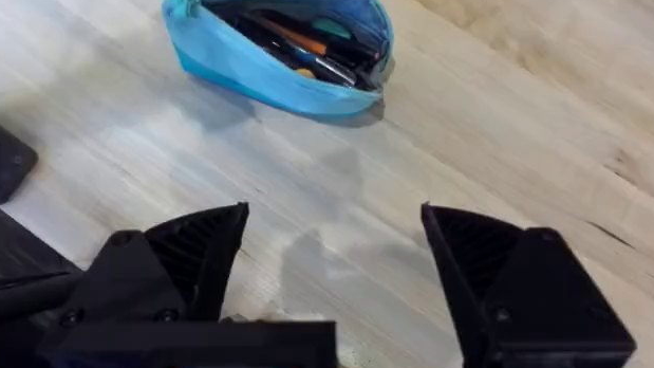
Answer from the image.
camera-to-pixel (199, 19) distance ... 34.5 cm
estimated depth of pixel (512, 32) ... 42.4 cm
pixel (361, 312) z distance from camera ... 40.3 cm
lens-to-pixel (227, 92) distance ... 43.0 cm
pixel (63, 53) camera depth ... 44.2 cm
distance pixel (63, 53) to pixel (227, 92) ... 19.7 cm
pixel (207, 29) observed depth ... 35.2 cm
